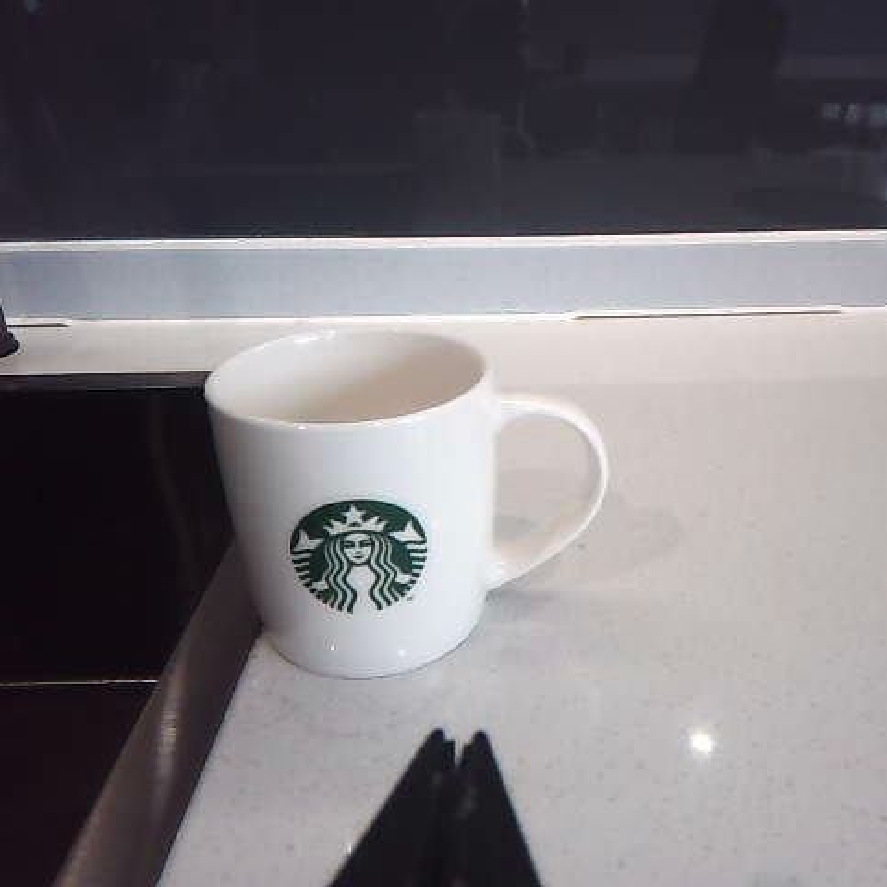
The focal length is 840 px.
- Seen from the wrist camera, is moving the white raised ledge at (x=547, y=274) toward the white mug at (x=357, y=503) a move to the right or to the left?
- Left
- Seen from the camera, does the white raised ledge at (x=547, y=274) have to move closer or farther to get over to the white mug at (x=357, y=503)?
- Closer
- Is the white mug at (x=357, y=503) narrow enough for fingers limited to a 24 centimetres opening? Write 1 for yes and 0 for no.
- 1
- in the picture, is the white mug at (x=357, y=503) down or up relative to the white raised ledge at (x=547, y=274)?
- Down
